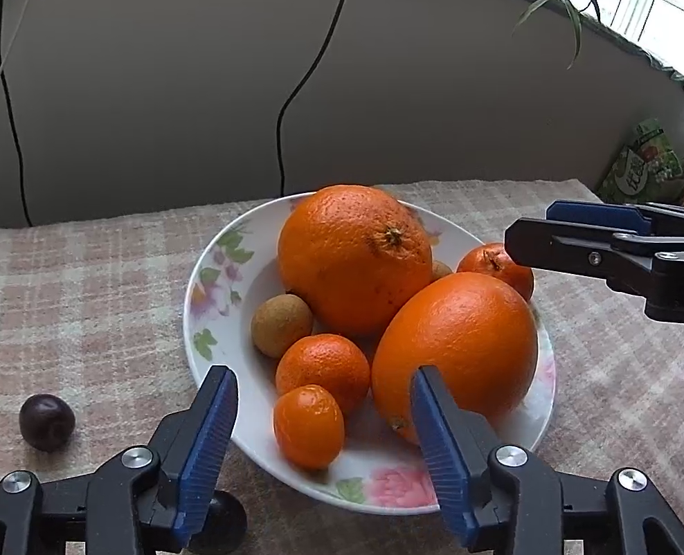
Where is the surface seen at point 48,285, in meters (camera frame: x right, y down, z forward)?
(-0.159, 0.005, 0.192)

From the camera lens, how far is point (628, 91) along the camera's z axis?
57.5cm

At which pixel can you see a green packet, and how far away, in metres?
[644, 163], 0.649 metres

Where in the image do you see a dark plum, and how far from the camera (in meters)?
(47, 421), 0.132 meters

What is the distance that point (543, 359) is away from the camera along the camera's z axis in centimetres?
19.5

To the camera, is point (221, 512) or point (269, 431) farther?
point (269, 431)

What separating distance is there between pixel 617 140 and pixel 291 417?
825mm

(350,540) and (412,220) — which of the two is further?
(412,220)

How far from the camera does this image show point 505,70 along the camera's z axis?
450mm

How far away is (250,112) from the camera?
0.36 metres

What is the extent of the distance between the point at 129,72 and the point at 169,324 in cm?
22.5

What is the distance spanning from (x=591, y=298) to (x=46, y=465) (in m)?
0.36

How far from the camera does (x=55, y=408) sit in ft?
0.45

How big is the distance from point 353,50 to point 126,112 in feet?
0.70

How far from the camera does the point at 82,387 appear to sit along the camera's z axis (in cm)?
16.3

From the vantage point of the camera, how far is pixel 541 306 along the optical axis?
27.3 centimetres

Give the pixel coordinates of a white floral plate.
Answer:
(212, 284)

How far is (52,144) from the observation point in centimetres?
28.9

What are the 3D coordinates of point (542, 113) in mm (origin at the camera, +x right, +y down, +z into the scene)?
(290, -233, 531)

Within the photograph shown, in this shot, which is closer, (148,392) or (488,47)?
(148,392)
